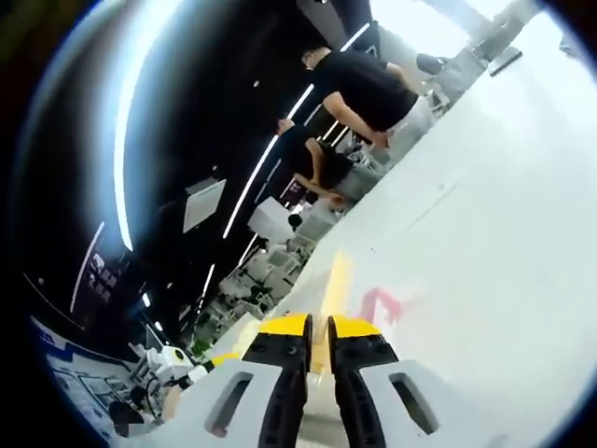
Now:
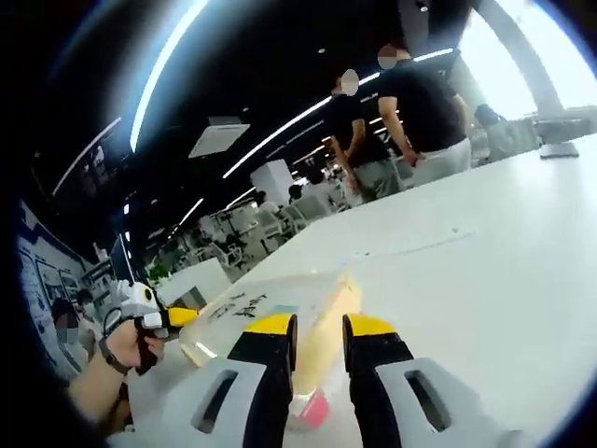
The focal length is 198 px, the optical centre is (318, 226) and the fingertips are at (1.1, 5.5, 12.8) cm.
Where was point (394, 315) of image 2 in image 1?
[412, 296]
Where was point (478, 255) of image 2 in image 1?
[472, 199]
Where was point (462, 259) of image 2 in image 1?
[458, 212]
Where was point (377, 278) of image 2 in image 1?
[387, 267]
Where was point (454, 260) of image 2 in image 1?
[451, 217]
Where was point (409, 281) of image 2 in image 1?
[417, 256]
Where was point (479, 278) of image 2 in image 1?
[482, 222]
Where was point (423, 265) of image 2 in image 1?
[424, 235]
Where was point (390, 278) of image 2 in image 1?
[399, 261]
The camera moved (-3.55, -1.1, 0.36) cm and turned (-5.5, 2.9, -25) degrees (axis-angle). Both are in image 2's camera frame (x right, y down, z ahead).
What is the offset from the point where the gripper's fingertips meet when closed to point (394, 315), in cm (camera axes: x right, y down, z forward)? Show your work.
Same point in image 1: (412, 296)
Lens distortion: too large to triangulate
Depth ≈ 22.6 cm
Right of the camera ≈ 9.8 cm
Down from the camera ≈ 11.6 cm
From the fingertips = (right, down, depth) - fingertips = (9.8, 11.6, 22.6) - (1.1, 5.5, 12.8) = (8.7, 6.1, 9.8) cm
Between the fingers? no
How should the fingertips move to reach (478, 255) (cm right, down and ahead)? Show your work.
Same point in image 1: (472, 199)
Lens distortion: too large to triangulate
Depth ≈ 23.2 cm
Right of the camera ≈ 25.0 cm
Down from the camera ≈ 4.4 cm
From the fingertips = (right, down, depth) - fingertips = (25.0, 4.4, 23.2) - (1.1, 5.5, 12.8) = (23.9, -1.1, 10.4) cm
Between the fingers? no
